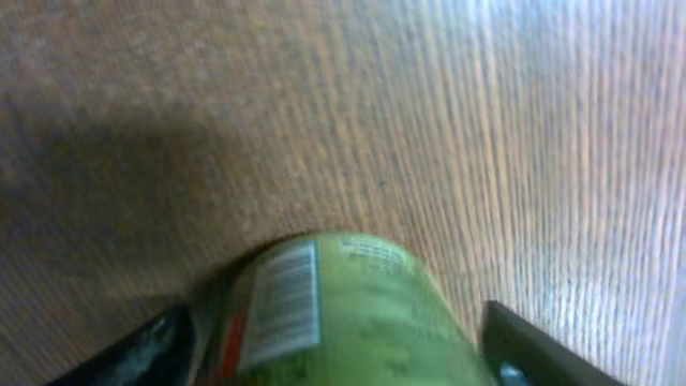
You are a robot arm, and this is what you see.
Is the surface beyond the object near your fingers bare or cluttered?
Bare

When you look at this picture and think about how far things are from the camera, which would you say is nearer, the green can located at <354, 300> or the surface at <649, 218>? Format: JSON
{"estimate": "green can located at <354, 300>"}

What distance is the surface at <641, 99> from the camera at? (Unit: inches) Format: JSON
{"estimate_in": 3.7}

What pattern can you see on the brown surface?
It has a streaky, wood-like grain of light and dark lines.

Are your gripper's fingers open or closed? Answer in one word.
Open

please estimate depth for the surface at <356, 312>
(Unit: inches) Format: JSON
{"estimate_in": 2.7}

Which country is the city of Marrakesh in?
Marrakesh is in Morocco.

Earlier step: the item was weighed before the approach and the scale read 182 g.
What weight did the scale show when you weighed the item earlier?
182 g

